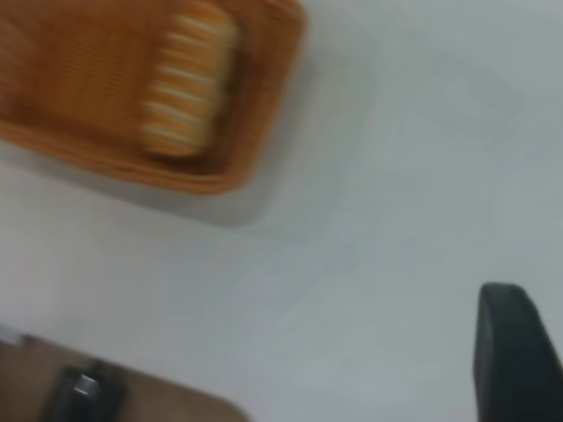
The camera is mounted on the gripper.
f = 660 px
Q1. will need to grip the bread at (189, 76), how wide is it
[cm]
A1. 7.1 cm

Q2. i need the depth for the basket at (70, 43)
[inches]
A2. 26.2 in

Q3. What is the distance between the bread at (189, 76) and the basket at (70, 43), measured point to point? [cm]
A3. 16.5 cm

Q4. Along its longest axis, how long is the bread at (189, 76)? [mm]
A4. 143 mm

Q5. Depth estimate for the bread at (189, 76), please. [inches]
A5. 22.9 in

